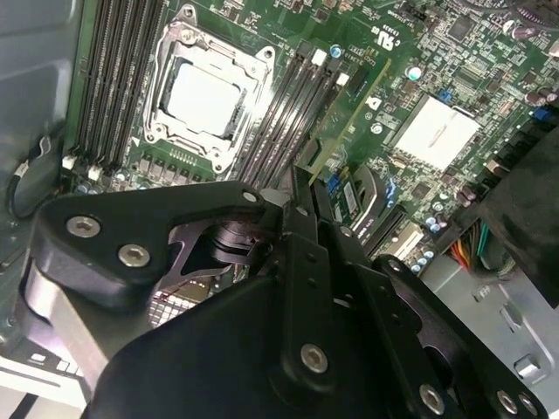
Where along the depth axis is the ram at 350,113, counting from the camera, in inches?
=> 9.8 inches, roughly.
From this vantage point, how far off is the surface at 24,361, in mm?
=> About 205 millimetres from the camera.
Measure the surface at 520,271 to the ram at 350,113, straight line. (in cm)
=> Looks like 15.8 centimetres.
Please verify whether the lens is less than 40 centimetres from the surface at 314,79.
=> Yes
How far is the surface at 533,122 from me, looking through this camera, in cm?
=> That's 24.1 centimetres.
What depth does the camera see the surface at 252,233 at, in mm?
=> The camera is 114 millimetres from the surface at 252,233.
